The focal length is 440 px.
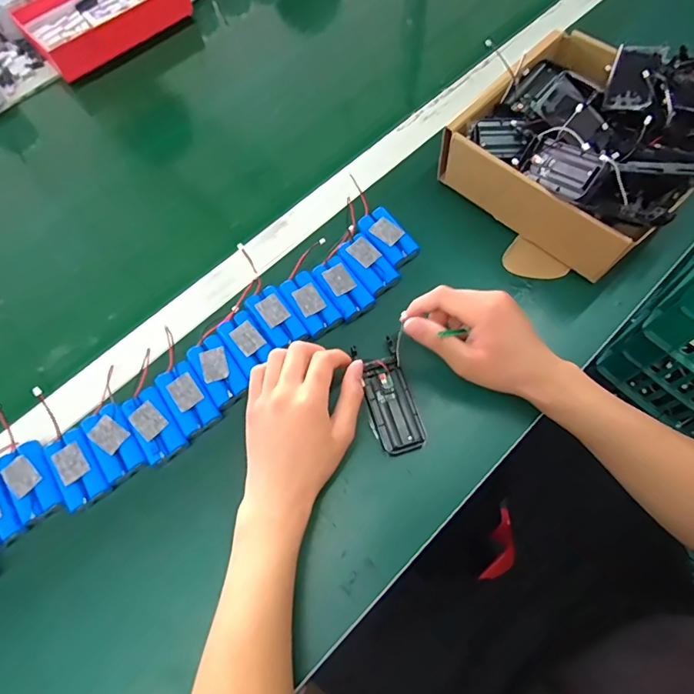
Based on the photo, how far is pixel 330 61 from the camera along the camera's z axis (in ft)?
4.176

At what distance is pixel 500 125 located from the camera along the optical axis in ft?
1.457

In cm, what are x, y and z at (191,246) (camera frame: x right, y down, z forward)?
(-59.1, -38.3, 169.3)

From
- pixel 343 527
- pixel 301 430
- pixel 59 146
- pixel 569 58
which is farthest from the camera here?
pixel 59 146

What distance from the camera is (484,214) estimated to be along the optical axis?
0.491 m

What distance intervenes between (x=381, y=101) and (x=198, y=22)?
2.391 ft

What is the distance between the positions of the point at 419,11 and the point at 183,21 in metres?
0.698

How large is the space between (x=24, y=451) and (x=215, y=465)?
169 millimetres

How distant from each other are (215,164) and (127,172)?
283mm

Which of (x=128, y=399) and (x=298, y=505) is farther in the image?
(x=128, y=399)

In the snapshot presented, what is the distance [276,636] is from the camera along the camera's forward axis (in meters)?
0.310

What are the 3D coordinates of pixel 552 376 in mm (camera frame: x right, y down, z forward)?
(173, 25, 374)

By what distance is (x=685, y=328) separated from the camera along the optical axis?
48.7cm

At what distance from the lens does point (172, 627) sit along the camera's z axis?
0.360 m

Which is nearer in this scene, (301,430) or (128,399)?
(301,430)

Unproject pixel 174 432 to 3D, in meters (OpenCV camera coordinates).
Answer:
(-0.155, 0.076, 0.398)

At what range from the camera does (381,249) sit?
1.509ft

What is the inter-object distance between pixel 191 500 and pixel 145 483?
4.4cm

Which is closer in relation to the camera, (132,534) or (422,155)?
(132,534)

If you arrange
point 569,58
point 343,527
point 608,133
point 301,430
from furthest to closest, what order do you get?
1. point 569,58
2. point 608,133
3. point 343,527
4. point 301,430

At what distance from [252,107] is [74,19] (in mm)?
827

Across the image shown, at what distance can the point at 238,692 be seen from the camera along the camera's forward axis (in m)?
0.284

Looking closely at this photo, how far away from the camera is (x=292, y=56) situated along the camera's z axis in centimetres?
130.5
